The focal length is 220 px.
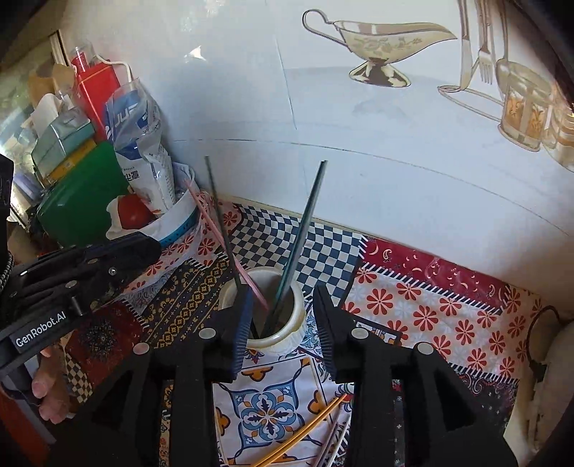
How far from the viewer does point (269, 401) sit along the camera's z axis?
225 mm

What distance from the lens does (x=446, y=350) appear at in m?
0.207

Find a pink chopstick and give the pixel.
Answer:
(212, 223)

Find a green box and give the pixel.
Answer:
[79,200]

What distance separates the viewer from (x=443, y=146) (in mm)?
155

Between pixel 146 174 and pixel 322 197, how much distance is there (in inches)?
10.90

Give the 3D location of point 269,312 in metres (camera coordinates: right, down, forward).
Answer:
(-0.012, 0.084, 0.239)

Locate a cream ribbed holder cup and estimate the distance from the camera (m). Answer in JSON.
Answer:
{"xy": [283, 334], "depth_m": 0.196}

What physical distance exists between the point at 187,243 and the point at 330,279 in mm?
255

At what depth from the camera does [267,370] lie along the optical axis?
0.253 m

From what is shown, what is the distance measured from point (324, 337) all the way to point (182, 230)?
38.5cm

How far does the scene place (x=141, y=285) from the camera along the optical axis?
0.326 meters

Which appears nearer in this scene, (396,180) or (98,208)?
(396,180)

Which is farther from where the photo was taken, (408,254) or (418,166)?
(408,254)

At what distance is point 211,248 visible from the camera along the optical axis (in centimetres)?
41.2

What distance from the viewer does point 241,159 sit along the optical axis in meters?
0.333

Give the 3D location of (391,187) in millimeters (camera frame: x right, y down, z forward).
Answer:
(128, -57, 228)

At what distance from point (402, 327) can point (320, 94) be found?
11.83 inches

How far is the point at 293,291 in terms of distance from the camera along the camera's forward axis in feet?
0.727

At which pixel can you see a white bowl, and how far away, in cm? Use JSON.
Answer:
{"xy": [179, 223], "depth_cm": 37.9}

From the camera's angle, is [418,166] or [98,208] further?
[98,208]
